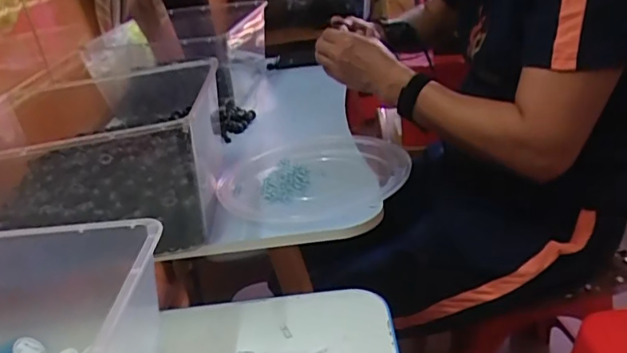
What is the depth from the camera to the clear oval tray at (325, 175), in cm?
62.4
